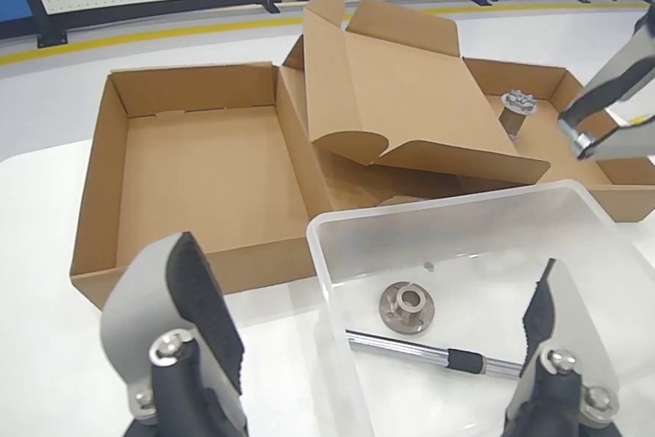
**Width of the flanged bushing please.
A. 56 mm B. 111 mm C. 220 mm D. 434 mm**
A. 56 mm

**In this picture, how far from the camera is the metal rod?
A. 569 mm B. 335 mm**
B. 335 mm

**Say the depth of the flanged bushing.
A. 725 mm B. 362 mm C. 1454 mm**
B. 362 mm

